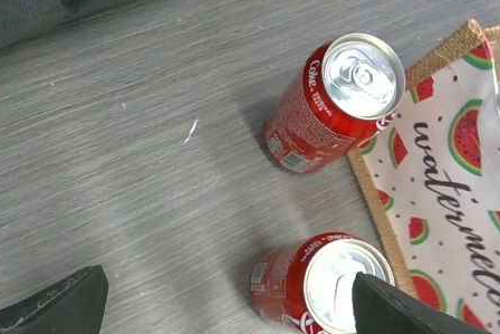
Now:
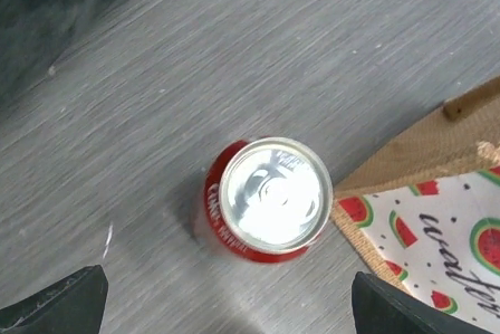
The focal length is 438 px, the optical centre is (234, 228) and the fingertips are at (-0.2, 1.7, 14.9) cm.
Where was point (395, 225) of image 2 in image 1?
[393, 144]
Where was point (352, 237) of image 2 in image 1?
[357, 171]
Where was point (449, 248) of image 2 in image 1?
[431, 153]
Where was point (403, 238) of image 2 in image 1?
[396, 157]
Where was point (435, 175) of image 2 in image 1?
[433, 67]
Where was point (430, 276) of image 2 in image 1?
[411, 195]
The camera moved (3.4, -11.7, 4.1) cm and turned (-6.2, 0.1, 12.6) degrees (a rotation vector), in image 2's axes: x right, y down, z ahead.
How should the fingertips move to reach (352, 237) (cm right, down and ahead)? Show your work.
Same point in image 1: (357, 171)
Lens distortion: small
With the camera's turn undone = (357, 171) rotated by (6.2, -0.1, -12.6) degrees = (338, 96)
Parallax in y = 96 - 237 = -141 px
Pixels from centre = 96 - 228 = -132 px
Depth = (focal length * move down - pixels from centre * move ahead) / parallax = (438 * (-11.7) - (-132) * 4.1) / (-141) = (-5124.6 - (-541.2)) / (-141) = -4583.4 / (-141) = 32.5 cm
Right of the camera = (x - centre x) * depth / focal length = (352 - 234) * 32.5 / 438 = 8.8 cm
Down from the camera = (y - centre y) * depth / focal length = (237 - 228) * 32.5 / 438 = 0.7 cm
Offset = (right, down, depth) - fingertips = (8.8, 0.7, 32.5) - (-0.2, 1.7, 14.9) = (9.0, -1.0, 17.6) cm
Is that point where the fingertips would close? no
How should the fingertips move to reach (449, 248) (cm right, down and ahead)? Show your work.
Same point in image 1: (431, 153)
Lens distortion: small
With the camera's turn undone = (431, 153) rotated by (6.2, -0.1, -12.6) degrees = (409, 61)
Parallax in y = 61 - 248 = -187 px
Pixels from centre = 61 - 228 = -167 px
Depth = (focal length * move down - pixels from centre * move ahead) / parallax = (438 * (-11.7) - (-167) * 4.1) / (-187) = (-5124.6 - (-684.7)) / (-187) = -4439.9 / (-187) = 23.7 cm
Right of the camera = (x - centre x) * depth / focal length = (449 - 234) * 23.7 / 438 = 11.6 cm
Down from the camera = (y - centre y) * depth / focal length = (248 - 228) * 23.7 / 438 = 1.1 cm
Offset = (right, down, depth) - fingertips = (11.6, 1.1, 23.7) - (-0.2, 1.7, 14.9) = (11.8, -0.6, 8.8) cm
Is that point where the fingertips would close? no
